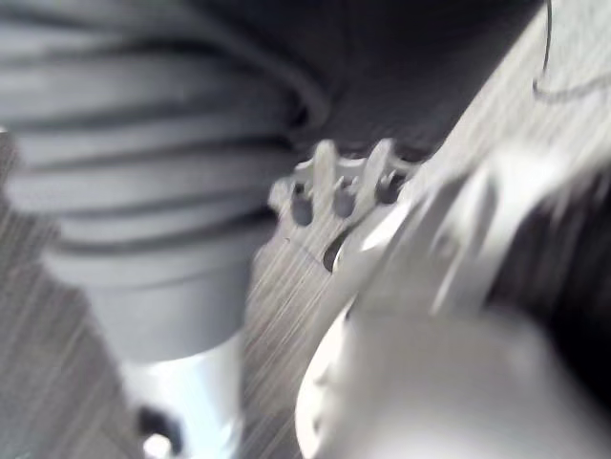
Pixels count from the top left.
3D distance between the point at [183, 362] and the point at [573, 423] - 5.6 inches.
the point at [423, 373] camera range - 5.9 inches.
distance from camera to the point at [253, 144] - 2.0 inches.
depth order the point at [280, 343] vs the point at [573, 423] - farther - The point at [280, 343].
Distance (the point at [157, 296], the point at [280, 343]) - 26.5 inches.
